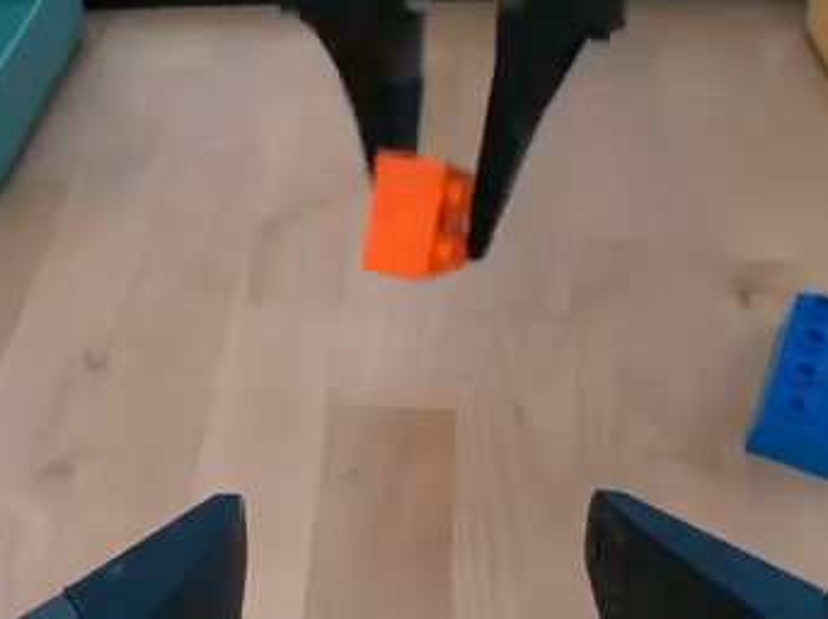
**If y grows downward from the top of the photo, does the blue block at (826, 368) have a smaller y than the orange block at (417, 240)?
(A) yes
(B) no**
B

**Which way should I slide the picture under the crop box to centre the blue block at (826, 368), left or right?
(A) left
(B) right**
A

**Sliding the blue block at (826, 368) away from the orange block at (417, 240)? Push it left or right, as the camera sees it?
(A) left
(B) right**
B

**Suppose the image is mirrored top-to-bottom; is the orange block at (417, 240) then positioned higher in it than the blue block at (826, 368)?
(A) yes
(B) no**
B

